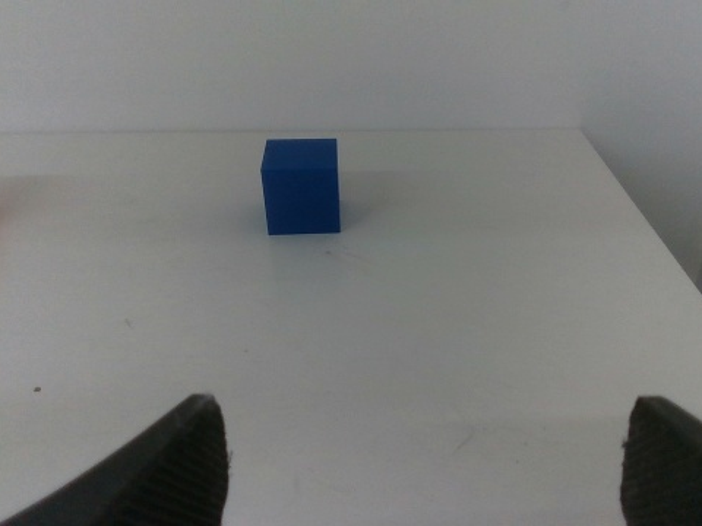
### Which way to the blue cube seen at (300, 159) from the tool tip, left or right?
Left.

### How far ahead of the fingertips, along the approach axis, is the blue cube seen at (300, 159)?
0.349 m.

